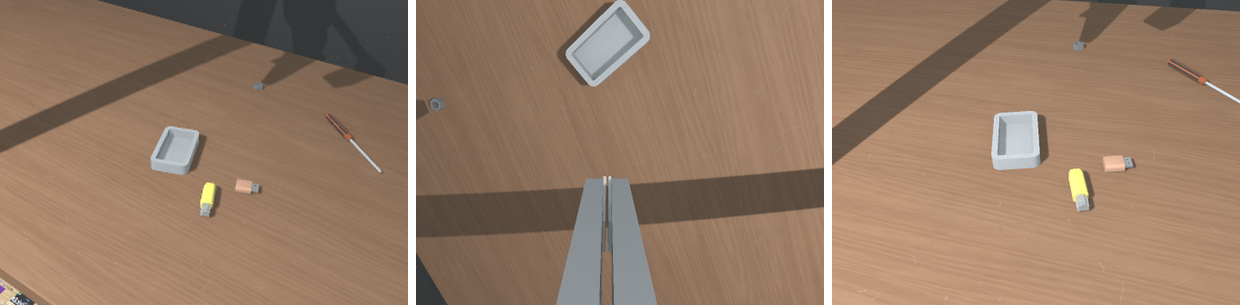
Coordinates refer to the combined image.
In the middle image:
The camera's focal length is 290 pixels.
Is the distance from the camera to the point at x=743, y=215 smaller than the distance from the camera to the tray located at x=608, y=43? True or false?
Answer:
false
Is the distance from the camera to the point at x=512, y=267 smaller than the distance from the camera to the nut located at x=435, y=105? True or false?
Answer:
false
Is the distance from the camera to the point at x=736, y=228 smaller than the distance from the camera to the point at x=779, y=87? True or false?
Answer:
false
